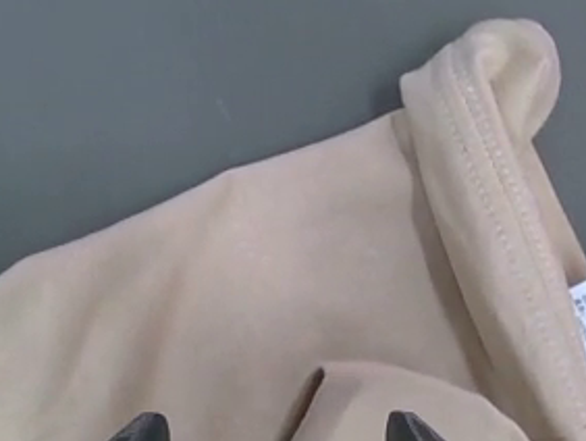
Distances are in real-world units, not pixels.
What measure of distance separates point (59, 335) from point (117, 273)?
0.077 ft

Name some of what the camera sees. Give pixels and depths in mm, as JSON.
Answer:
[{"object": "shirt", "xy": [48, 375], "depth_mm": 221}]

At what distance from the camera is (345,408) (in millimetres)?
211

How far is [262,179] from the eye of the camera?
242 mm

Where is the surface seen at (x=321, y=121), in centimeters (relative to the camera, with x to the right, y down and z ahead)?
(0.8, -2.9, 25.0)

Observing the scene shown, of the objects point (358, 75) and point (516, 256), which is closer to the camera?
point (516, 256)

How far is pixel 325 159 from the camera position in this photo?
245mm

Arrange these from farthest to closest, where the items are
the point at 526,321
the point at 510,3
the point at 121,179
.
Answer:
the point at 510,3
the point at 121,179
the point at 526,321

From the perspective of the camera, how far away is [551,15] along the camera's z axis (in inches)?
10.43

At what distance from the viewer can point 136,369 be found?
0.226 metres

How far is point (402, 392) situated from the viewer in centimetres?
21.2

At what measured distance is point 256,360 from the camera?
0.756 feet

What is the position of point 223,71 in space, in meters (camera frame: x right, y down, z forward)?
(-0.021, -0.044, 0.250)

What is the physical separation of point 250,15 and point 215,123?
3.5cm

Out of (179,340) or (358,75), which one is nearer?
(179,340)

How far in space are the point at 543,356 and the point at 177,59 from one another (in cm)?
13.6

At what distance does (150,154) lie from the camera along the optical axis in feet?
0.797

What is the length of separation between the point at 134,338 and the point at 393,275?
0.077m
